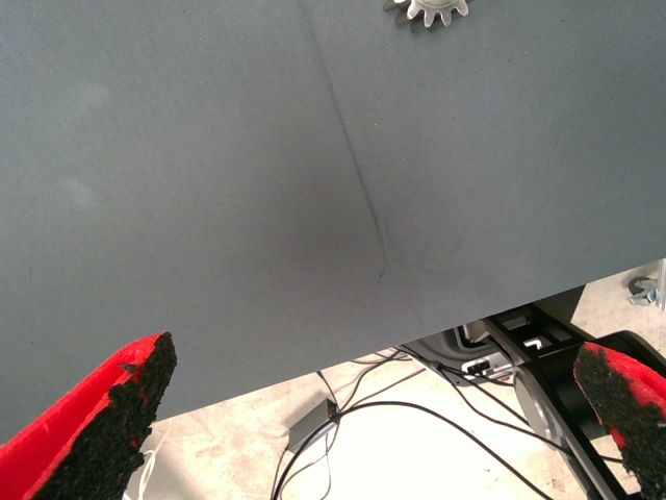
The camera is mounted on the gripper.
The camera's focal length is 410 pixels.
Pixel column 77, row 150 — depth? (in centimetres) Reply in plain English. In this image, the depth of pixel column 77, row 150 is roughly 24.8cm.
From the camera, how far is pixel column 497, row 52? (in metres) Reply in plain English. The camera is separated from pixel column 497, row 52 by 0.249m.
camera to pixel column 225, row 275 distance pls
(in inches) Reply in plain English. From the viewpoint of this photo, pixel column 225, row 275 is 11.5in away.
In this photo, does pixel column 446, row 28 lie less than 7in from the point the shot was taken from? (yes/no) No.
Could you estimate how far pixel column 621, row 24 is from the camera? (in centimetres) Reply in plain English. Pixel column 621, row 24 has a depth from the camera of 24.9cm.
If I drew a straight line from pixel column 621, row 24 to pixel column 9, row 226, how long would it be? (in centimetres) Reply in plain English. The actual distance between pixel column 621, row 24 and pixel column 9, row 226 is close to 41.0cm.
